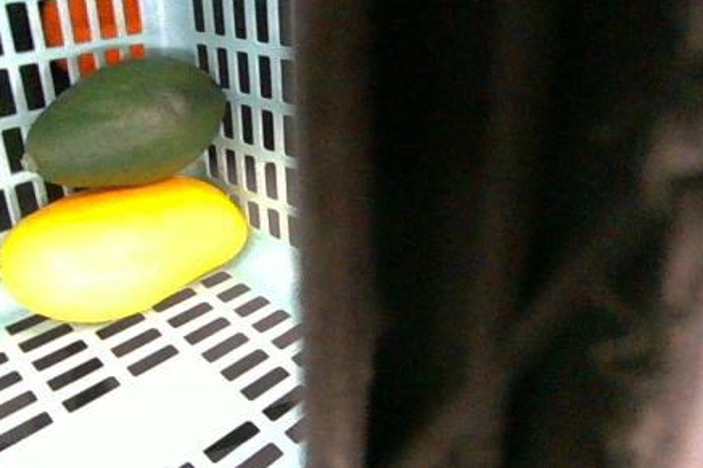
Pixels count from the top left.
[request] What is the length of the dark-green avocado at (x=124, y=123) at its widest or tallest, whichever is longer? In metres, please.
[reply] Approximately 0.088 metres
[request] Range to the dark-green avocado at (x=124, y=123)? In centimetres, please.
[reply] Approximately 26.9 centimetres
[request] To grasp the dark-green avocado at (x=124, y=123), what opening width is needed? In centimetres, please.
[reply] Approximately 5.3 centimetres
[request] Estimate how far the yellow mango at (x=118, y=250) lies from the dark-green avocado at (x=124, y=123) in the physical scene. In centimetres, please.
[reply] Approximately 5.5 centimetres
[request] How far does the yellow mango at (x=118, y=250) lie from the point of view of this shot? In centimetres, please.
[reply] Approximately 27.8 centimetres
